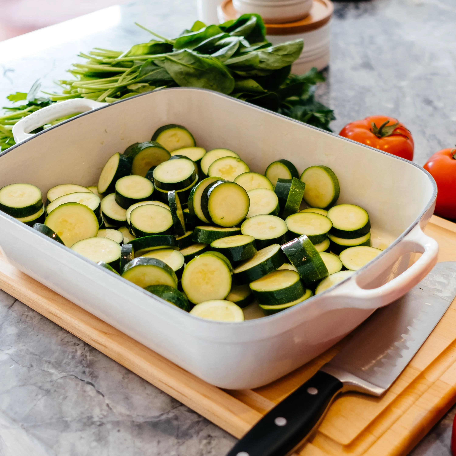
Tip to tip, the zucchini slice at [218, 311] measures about 4.1 cm.
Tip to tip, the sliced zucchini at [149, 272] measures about 4.5 cm.
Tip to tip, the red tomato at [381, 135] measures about 8.9 cm.
